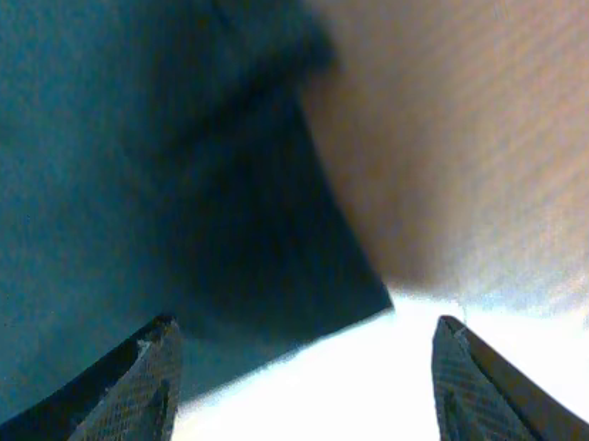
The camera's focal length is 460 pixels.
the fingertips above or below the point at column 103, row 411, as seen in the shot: Above
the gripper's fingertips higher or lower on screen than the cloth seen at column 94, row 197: Lower
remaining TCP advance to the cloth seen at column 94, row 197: 50 mm
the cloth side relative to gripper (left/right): Left
